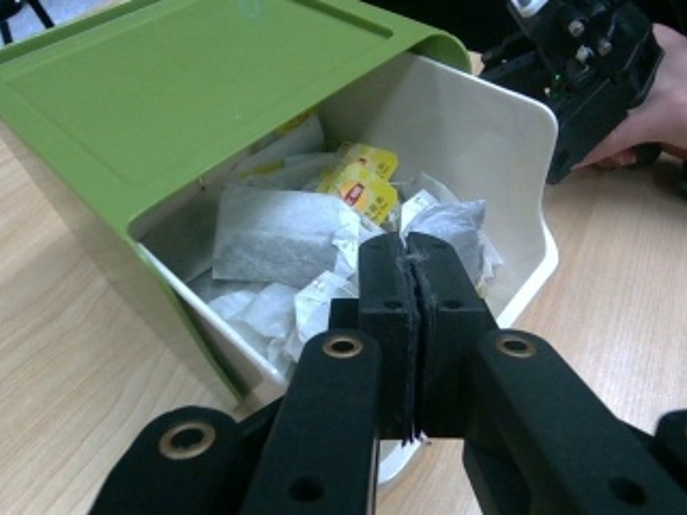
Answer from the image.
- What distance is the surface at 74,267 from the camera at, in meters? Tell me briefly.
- The surface at 74,267 is at a depth of 0.278m.
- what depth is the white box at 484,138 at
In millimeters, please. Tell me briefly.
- The range from the camera to the white box at 484,138 is 192mm.
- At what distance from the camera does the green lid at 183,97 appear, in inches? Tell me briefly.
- In camera coordinates, the green lid at 183,97 has a depth of 6.4in.
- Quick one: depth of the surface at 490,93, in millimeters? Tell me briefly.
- Along the camera's viewing axis, the surface at 490,93 is 178mm out.
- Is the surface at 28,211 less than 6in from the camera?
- no
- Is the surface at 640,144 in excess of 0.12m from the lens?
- yes
